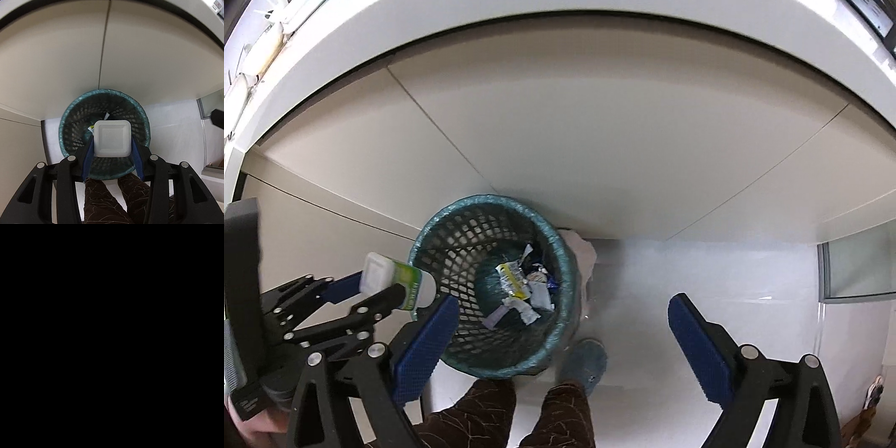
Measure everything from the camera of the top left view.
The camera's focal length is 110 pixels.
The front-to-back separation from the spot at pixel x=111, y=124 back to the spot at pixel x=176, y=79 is 232 millimeters.
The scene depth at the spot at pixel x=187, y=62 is 223 millimeters.
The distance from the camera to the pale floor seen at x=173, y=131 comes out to 857 millimeters.
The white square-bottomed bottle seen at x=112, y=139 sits 108 millimeters from the camera.
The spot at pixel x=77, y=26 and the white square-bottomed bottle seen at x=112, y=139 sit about 158 millimeters from each other.
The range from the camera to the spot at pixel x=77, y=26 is 110 millimeters.
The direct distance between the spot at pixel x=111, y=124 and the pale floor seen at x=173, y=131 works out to 955 millimeters.
